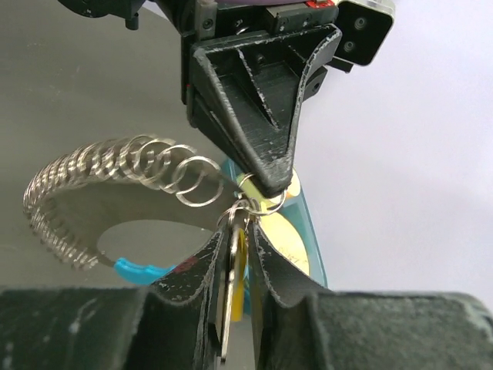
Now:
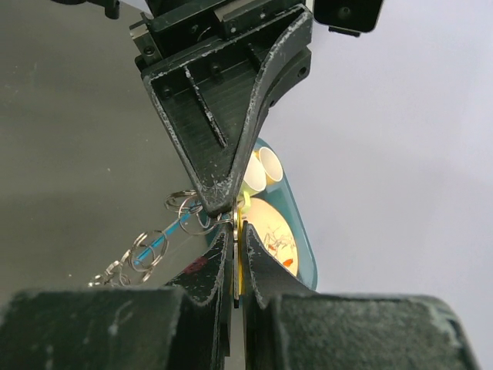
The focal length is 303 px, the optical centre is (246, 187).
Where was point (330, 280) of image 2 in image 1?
hidden
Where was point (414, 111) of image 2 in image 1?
[436, 136]
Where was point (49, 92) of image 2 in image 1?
[87, 94]
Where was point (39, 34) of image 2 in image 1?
[84, 41]
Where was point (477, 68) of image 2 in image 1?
out of view
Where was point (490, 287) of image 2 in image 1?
out of view
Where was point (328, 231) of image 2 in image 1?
[341, 250]
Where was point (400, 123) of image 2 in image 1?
[421, 147]
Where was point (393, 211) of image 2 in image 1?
[409, 235]
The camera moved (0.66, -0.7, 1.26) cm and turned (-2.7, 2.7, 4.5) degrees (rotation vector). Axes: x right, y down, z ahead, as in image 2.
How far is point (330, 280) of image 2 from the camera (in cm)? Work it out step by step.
Match in image 1: hidden, so can't triangulate
Estimated depth ≈ 75.1 cm
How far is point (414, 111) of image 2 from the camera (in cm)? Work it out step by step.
Match in image 1: (436, 136)
Lens distortion: small
Without the rotation = (436, 136) rotated by (2.7, -2.7, -4.5) degrees = (413, 109)
Disparity in y = 109 − 111 = -2 px, too small to triangulate
Estimated depth ≈ 61.8 cm
